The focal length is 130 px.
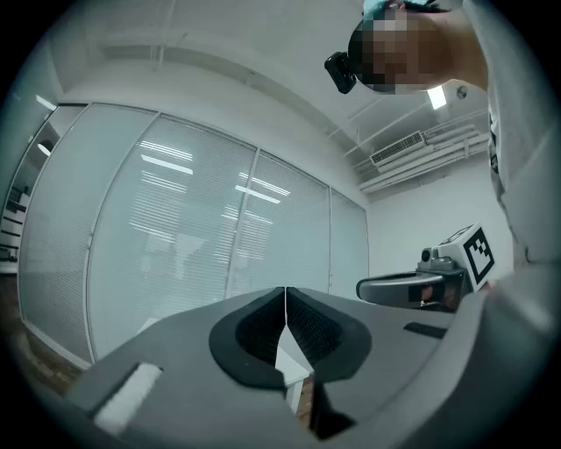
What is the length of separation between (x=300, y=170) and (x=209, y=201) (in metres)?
1.053

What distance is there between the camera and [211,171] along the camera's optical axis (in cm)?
97.9

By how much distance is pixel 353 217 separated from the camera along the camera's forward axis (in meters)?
1.881

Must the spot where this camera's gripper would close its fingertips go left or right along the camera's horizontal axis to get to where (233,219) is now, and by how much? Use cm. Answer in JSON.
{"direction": "left", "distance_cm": 38.9}

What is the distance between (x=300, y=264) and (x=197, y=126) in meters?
1.645

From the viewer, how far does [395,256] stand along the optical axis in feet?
5.485

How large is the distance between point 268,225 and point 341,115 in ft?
6.453

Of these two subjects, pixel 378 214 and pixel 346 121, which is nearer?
pixel 346 121

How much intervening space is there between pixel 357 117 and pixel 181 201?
247.1 centimetres

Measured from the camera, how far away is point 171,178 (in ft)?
2.619

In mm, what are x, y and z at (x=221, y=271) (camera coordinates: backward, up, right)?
(-885, -345, -440)

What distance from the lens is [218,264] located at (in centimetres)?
88.5

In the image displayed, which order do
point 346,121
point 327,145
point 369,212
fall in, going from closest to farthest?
point 346,121 → point 327,145 → point 369,212

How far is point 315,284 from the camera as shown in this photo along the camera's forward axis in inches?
49.46

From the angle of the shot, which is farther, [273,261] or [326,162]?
[326,162]

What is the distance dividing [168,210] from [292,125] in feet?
5.903

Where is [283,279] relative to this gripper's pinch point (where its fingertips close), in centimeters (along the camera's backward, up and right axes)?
(-99.5, -43.0, 0.8)

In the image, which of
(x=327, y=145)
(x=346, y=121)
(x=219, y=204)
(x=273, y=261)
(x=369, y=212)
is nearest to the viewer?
(x=219, y=204)

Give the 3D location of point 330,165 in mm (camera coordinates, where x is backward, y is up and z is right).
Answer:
(-1844, 893, 731)

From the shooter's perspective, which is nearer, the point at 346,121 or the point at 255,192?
the point at 255,192

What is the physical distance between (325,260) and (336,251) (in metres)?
0.225

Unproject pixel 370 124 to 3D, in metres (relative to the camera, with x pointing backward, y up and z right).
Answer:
(-1.552, 1.577, 1.393)

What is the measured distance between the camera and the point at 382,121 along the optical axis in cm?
144.1

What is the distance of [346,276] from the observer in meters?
1.534

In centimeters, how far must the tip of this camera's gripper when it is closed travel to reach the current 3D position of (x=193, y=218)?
98.5

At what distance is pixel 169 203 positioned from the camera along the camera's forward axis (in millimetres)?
772

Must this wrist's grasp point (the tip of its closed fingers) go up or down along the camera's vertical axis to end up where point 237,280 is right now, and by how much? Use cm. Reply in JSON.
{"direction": "down", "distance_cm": 36.8}
